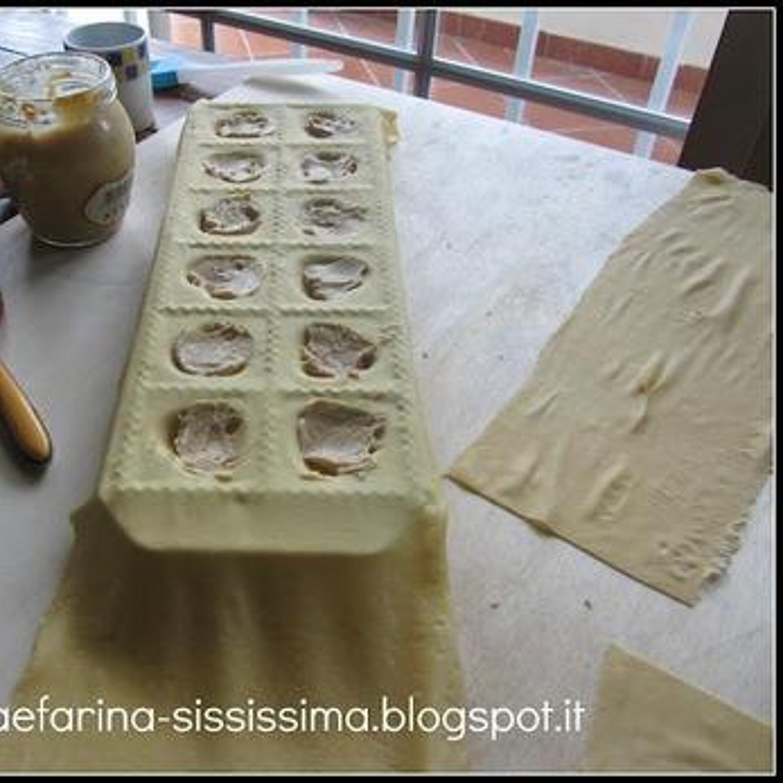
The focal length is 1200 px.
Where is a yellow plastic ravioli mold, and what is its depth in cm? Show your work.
Location: (271, 346)
Opposite edges: (258, 549), (289, 107)
Size in pixels = √((289 − 258)² + (549 − 107)²) = 443 px
Actual size ≈ 19.0 cm
Distance from the camera = focal length × actual size ÷ size in pixels = 1200 × 19.0 ÷ 443 = 51.5 cm
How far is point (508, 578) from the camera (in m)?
0.47
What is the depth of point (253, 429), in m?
0.48
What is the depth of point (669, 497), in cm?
49.7
